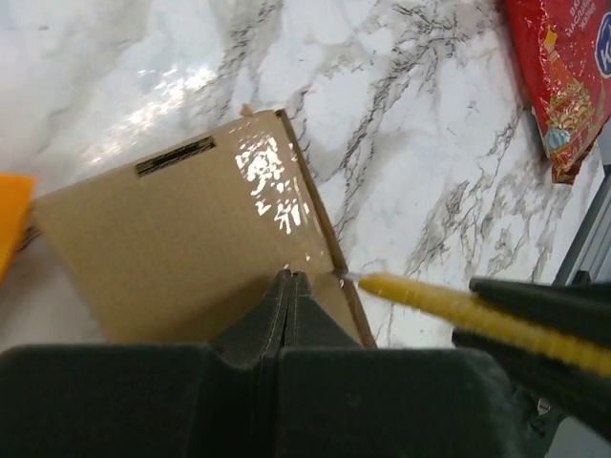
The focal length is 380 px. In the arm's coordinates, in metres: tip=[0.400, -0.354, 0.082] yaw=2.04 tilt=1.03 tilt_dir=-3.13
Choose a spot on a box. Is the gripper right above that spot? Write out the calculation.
Box: pixel (173, 240)
Spot straight below the gripper: (228, 269)
Error right in the image ≈ -0.044 m
Error up in the image ≈ 0.017 m
Image right, in the arm's axes = (cos(yaw), sin(yaw)) = (cos(2.04), sin(2.04)) = (-0.452, 0.892)
Image up, in the arm's axes = (-sin(yaw), cos(yaw)) = (-0.892, -0.452)
Move = error right * image right + error up * image up = -0.044 * (-0.452, 0.892) + 0.017 * (-0.892, -0.452) = (0.005, -0.047) m
Goal = tip + move = (0.400, -0.354) + (0.005, -0.047) = (0.405, -0.401) m
Length of the move = sqrt(0.005^2 + (-0.047)^2) = 0.047 m
Lined up (within 0.02 m)? 0.047 >= 0.02, so no
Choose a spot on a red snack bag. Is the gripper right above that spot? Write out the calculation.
Red snack bag: pixel (560, 35)
Spot straight below the gripper: (228, 269)
Error right in the image ≈ 0.303 m
Error up in the image ≈ 0.198 m
Image right, in the arm's axes = (cos(yaw), sin(yaw)) = (cos(2.04), sin(2.04)) = (-0.452, 0.892)
Image up, in the arm's axes = (-sin(yaw), cos(yaw)) = (-0.892, -0.452)
Move = error right * image right + error up * image up = 0.303 * (-0.452, 0.892) + 0.198 * (-0.892, -0.452) = (-0.314, 0.181) m
Goal = tip + move = (0.400, -0.354) + (-0.314, 0.181) = (0.086, -0.173) m
Length of the move = sqrt((-0.314)^2 + 0.181^2) = 0.362 m
Lined up (within 0.02 m)? 0.362 >= 0.02, so no
